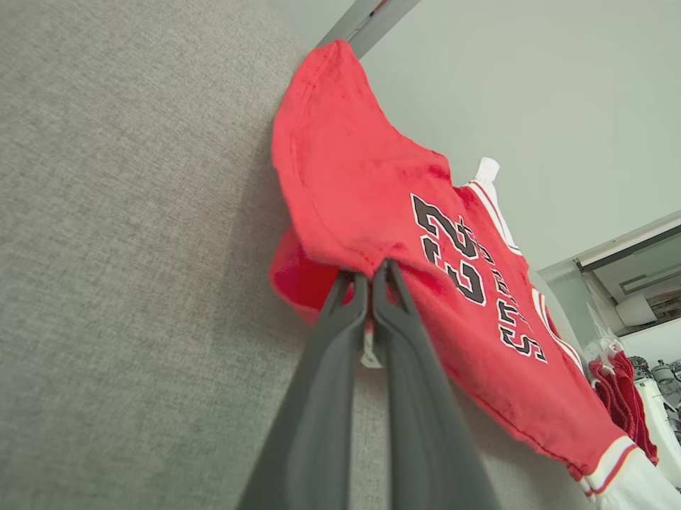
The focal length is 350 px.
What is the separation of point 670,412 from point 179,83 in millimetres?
3126

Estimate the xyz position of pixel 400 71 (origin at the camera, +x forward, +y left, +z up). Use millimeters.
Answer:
(650, -116, 355)

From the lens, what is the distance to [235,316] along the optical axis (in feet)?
0.461

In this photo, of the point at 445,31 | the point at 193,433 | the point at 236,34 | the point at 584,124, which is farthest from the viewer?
the point at 584,124

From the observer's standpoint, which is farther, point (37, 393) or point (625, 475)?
point (625, 475)

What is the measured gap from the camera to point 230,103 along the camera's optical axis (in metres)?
0.190

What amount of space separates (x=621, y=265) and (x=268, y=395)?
5.250 metres

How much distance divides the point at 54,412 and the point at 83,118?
10.2 cm

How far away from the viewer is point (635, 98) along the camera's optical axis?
2.244 ft

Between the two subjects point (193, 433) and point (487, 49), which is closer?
point (193, 433)

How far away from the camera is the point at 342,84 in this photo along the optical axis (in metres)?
0.285

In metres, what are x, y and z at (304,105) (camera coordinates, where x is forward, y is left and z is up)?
(0.232, 0.024, 0.102)

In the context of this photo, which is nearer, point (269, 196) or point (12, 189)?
point (12, 189)

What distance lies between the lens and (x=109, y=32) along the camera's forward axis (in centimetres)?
15.4

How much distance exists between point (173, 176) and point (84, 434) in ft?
0.316

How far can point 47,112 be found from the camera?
122 millimetres

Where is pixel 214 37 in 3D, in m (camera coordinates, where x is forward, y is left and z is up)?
(0.209, 0.077, 0.134)

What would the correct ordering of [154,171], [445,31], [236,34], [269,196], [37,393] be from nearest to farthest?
[37,393] → [154,171] → [269,196] → [236,34] → [445,31]

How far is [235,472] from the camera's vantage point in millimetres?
121

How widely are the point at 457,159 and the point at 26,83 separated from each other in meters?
0.810

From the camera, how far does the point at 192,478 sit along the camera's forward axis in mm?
112

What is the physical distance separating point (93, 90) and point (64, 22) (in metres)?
0.036

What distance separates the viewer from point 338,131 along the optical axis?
0.250 m
